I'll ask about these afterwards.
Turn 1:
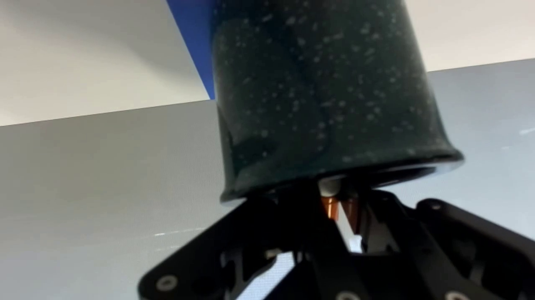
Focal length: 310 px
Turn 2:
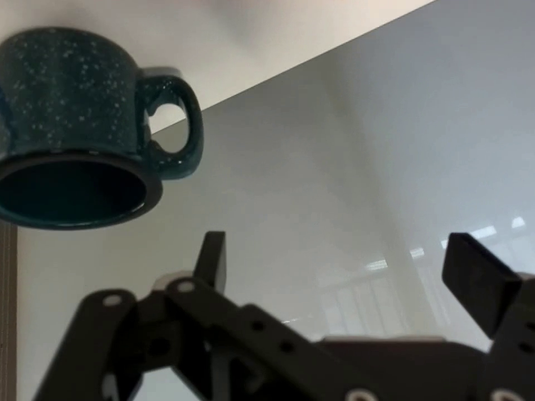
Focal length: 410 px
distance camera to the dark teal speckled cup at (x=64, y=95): 21.4 cm
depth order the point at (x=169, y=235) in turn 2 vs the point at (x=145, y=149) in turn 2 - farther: the point at (x=169, y=235) in turn 2
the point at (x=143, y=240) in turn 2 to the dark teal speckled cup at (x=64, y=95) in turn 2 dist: 95.3 cm
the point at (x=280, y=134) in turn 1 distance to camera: 10.0 cm
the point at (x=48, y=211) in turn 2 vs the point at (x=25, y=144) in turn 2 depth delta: 6.4 cm
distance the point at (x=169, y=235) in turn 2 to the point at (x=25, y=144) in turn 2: 90.9 cm
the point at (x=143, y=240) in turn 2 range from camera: 112.3 cm
